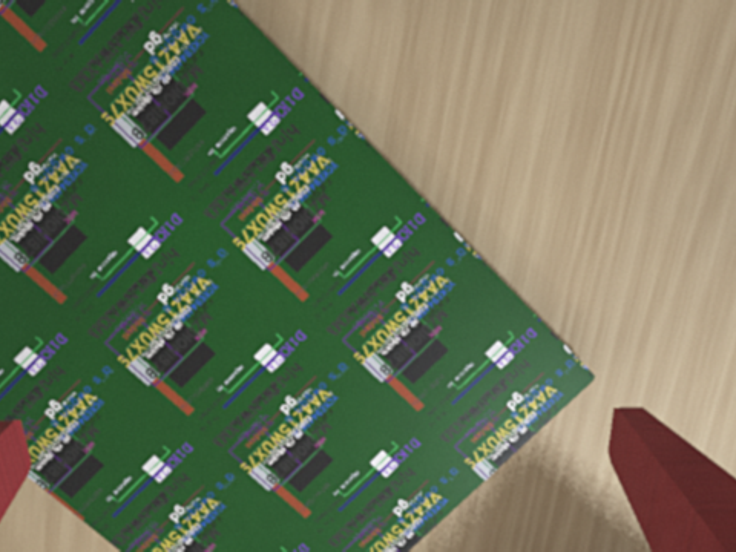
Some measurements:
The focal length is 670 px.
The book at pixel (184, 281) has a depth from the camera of 21.4 centimeters.
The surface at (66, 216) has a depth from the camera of 20.8 centimeters.
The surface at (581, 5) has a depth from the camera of 21.7 centimeters.
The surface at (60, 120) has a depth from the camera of 20.2 centimeters.
